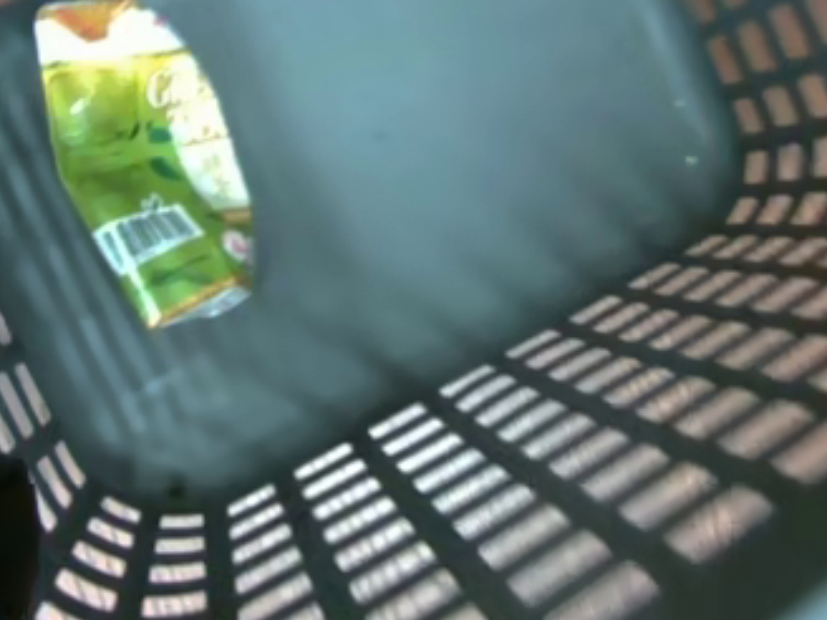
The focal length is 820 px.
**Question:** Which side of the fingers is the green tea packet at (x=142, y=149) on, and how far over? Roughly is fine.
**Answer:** left 13 cm

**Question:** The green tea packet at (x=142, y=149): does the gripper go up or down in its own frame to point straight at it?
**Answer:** down

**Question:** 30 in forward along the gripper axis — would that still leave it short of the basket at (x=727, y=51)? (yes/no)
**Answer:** no

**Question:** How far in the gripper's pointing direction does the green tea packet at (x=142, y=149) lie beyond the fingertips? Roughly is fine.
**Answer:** around 24 cm

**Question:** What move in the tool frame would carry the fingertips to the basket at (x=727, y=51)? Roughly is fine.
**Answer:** right 14 cm / down 4 cm / forward 34 cm

